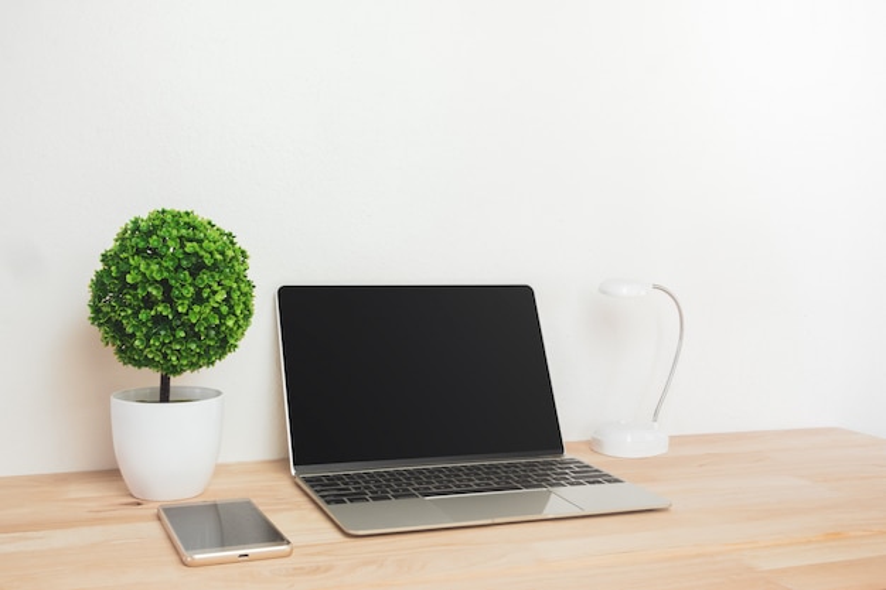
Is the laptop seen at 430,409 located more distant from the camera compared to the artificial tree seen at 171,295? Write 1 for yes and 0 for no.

1

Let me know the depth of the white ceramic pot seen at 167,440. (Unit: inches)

45.1 in.

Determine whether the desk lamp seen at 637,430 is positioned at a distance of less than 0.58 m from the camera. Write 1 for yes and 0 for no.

0

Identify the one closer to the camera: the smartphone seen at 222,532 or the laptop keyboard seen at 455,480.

The smartphone.

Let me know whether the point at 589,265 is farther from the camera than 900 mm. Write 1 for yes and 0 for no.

1

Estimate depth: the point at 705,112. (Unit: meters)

1.476 m.

